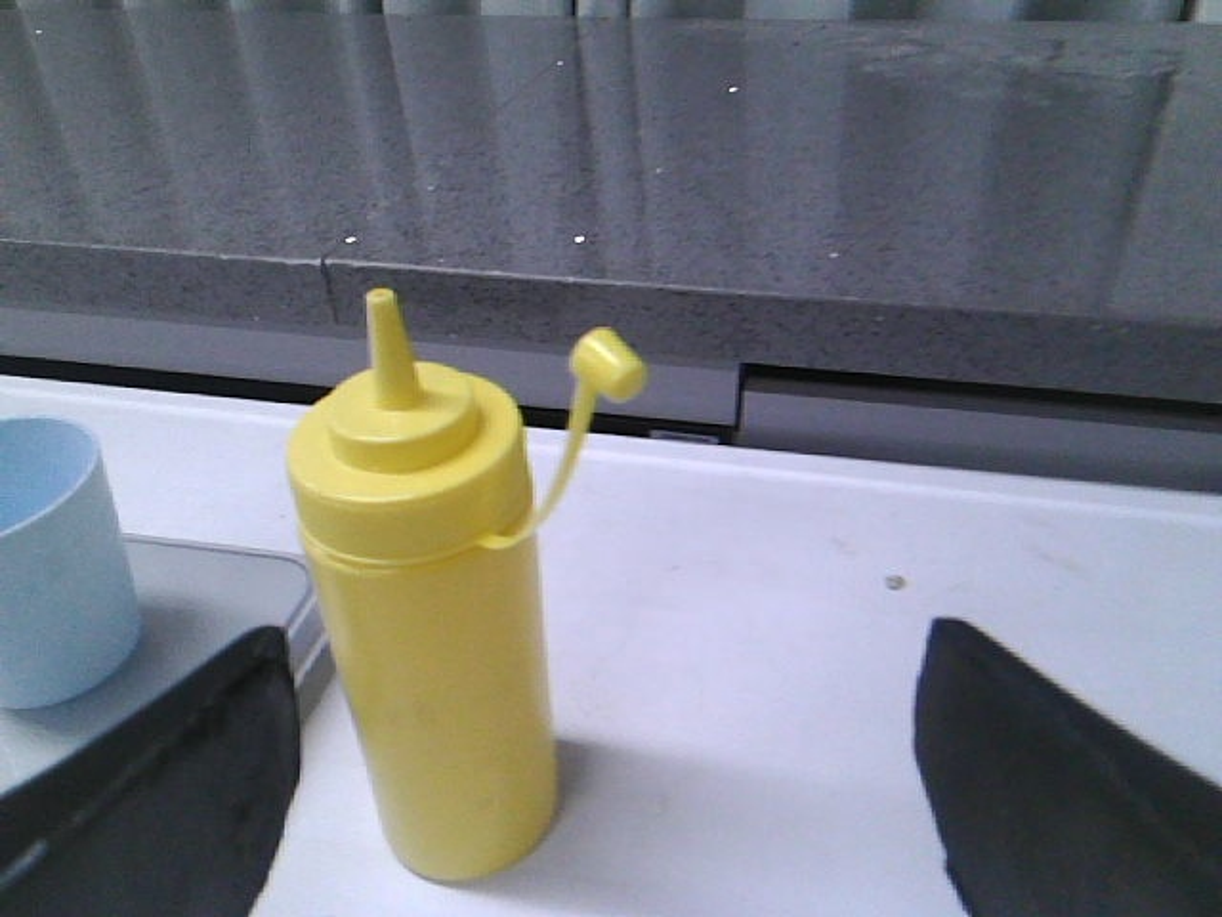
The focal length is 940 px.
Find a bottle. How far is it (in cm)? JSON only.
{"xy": [409, 476], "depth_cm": 23.0}
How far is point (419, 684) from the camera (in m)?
0.264
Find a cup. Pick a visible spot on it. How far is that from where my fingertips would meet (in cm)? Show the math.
Where the fingertips would meet: at (629, 694), depth: about 11.7 cm
Cup: at (69, 616), depth: about 31.2 cm
Forward = object depth - fingertip depth = 31.2 - 11.7 = 19.5 cm
Right of the fingertips: about -17.9 cm
Down from the fingertips: about 2.7 cm
Distance = sqrt(forward^2 + right^2 + down^2) = sqrt(19.5^2 + (-17.9)^2 + 2.7^2) = 26.6 cm
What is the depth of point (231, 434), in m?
0.541
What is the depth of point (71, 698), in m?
0.337
